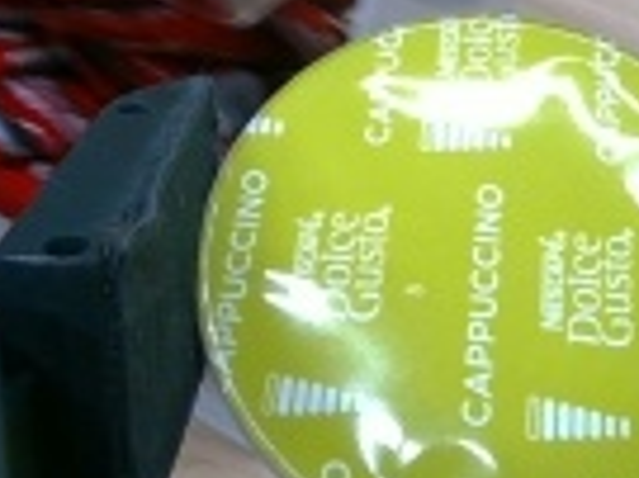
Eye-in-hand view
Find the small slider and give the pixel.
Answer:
The camera can't see the small slider from here.
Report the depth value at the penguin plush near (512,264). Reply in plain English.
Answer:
The camera can't see the penguin plush from here.
